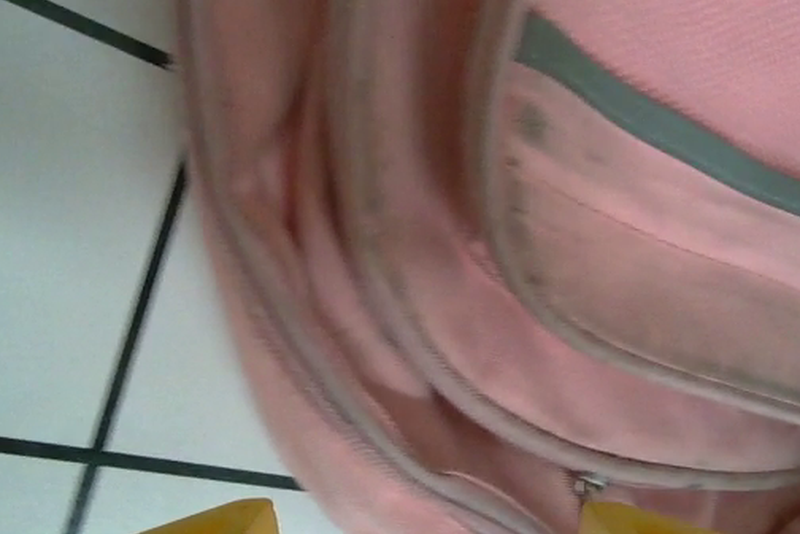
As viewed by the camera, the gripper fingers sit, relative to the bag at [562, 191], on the left.
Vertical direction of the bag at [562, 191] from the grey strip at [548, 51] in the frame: down
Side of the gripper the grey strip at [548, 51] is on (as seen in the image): right
